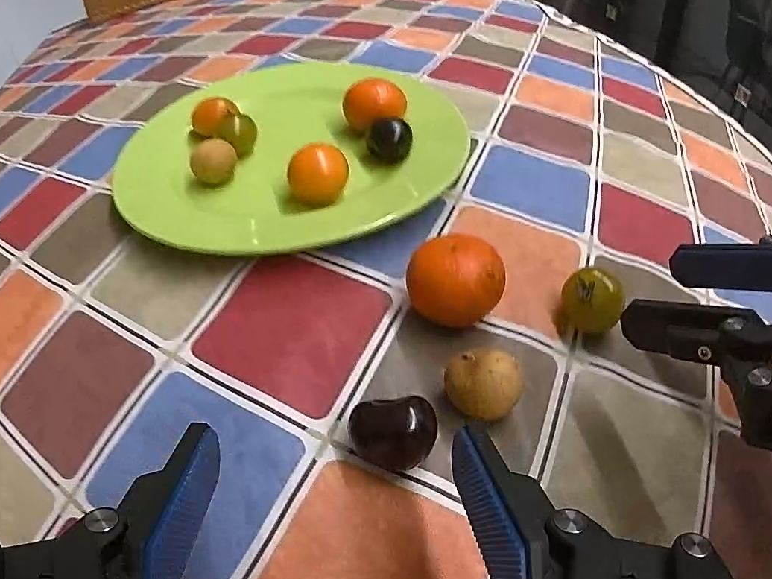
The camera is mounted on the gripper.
(1) What would you say the width of the dark purple fruit at pixel (392, 435) is?
Solution: 0.028 metres
(2) When you look at this photo, can you tell me which of the two, the dark purple fruit at pixel (392, 435) or the green plate at pixel (247, 217), is positioned farther away from the camera that took it?
Solution: the green plate
(3) I need the actual distance from the green plate at pixel (247, 217) to the tan round fruit at pixel (483, 381), not the on-screen one.
Solution: 0.142 metres
